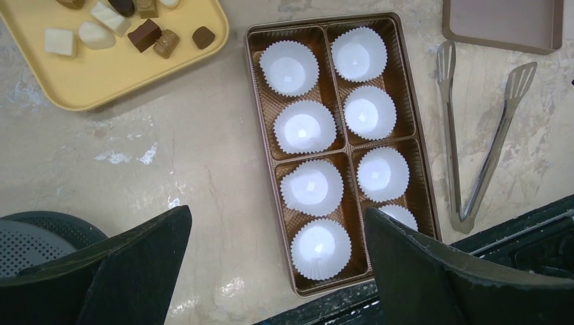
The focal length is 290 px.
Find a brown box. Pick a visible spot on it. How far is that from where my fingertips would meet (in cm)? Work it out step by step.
Where the fingertips would meet: at (276, 212), depth ≈ 14.8 cm
Brown box: at (315, 32), depth ≈ 36.1 cm
Forward = object depth - fingertip depth = 36.1 - 14.8 = 21.3 cm
Right of the fingertips ≈ 3.8 cm
Down from the fingertips ≈ -18.8 cm
Distance = √(forward² + right² + down²) = √(21.3² + 3.8² + (-18.8)²) = 28.7 cm
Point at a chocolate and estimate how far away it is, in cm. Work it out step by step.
Pixel: (146, 34)
Edge pixels: (133, 43), (158, 25)
Size in the image = √((158 - 133)² + (43 - 25)²) = 31 px
Real size ≈ 3.4 cm
Depth = focal length × real size / size in the image = 290 × 3.4 / 31 = 31.8 cm
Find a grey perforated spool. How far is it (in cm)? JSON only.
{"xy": [30, 246], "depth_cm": 28.0}
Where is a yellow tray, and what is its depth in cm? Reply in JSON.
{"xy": [84, 80], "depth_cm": 33.7}
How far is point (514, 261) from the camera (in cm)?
44.2
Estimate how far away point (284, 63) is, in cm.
37.1
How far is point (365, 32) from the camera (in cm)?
38.2
